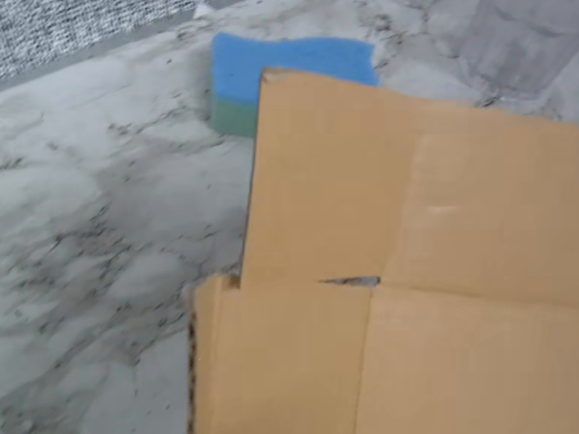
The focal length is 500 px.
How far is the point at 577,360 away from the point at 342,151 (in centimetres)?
11.1

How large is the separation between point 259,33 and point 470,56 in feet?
0.511

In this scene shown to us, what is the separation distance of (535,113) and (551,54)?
40 millimetres

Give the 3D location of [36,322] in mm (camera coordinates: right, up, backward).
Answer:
(-134, -52, -239)

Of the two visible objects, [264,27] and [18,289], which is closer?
[18,289]

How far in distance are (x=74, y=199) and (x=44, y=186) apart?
0.072 ft

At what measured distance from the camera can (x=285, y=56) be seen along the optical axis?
351 millimetres

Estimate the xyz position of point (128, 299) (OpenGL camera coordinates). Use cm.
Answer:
(-8.8, -4.3, -25.8)

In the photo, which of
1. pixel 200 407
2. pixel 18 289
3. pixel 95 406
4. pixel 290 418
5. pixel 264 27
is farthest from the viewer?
pixel 264 27

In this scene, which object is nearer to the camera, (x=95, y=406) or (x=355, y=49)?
(x=95, y=406)

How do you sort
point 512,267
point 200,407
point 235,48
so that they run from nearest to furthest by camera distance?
point 200,407, point 512,267, point 235,48

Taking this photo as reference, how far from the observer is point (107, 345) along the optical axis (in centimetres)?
24.0

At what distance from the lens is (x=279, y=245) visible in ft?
0.394

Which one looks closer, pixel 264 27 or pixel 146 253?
pixel 146 253

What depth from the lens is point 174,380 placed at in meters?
0.236

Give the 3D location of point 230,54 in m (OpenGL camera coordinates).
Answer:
(-0.042, 0.098, -0.343)

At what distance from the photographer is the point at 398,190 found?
0.140 metres

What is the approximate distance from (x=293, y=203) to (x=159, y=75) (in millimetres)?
284

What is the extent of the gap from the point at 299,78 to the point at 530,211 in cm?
8.4

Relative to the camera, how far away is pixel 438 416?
0.157 meters

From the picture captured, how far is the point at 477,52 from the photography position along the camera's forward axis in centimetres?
40.6

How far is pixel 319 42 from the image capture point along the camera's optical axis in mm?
365

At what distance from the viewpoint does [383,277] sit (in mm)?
145
